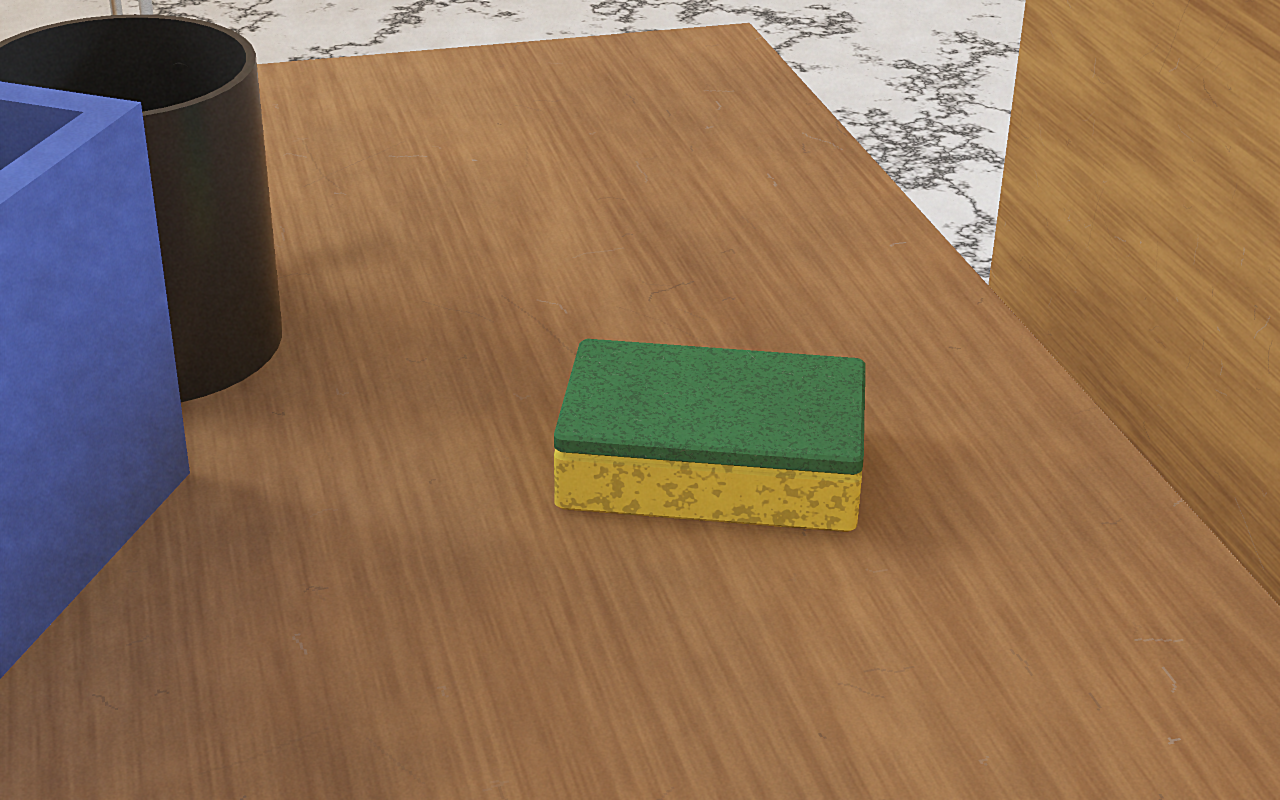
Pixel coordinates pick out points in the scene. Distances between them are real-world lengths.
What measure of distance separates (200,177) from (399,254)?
0.130 meters

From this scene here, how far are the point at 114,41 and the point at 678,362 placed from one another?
0.716 feet

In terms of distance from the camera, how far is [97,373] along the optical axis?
50.4cm

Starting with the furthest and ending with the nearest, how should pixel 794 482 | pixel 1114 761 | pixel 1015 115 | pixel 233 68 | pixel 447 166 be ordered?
pixel 1015 115 → pixel 447 166 → pixel 233 68 → pixel 794 482 → pixel 1114 761

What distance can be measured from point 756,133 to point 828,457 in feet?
0.940

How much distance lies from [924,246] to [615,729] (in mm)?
292

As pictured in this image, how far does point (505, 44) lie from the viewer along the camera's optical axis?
86.8 cm

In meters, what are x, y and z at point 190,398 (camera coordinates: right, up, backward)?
(-0.144, 0.000, -0.600)

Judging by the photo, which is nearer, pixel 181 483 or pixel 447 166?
pixel 181 483

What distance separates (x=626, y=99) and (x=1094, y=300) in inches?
10.35

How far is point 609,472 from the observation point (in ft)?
1.775

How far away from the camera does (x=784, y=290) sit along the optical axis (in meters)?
0.669

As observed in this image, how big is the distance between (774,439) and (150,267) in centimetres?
18.2

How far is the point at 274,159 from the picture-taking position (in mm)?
756

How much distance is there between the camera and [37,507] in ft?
1.597

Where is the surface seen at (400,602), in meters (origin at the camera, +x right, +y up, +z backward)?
(-0.066, -0.056, -0.513)

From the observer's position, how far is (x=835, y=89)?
2.444 m

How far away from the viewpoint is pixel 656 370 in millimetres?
569

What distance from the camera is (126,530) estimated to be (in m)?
0.534

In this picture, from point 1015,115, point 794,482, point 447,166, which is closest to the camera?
point 794,482

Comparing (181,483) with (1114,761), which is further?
(181,483)

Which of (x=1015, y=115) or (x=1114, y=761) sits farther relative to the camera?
(x=1015, y=115)

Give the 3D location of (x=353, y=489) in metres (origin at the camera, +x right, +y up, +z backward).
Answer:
(-0.086, -0.027, -0.559)
